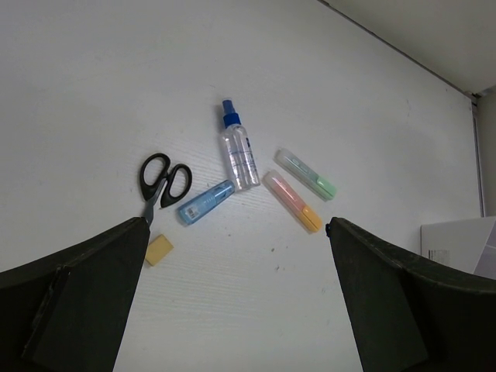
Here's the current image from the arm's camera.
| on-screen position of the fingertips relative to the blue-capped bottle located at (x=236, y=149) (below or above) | below |
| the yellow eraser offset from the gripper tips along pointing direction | 9.1 cm |
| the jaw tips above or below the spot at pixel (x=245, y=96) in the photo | below |
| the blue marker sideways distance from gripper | left by 4.8 cm |
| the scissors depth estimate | 36.5 cm |
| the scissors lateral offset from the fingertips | left by 11.3 cm |
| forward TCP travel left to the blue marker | 15.2 cm |
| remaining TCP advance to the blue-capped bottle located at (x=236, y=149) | 22.1 cm |
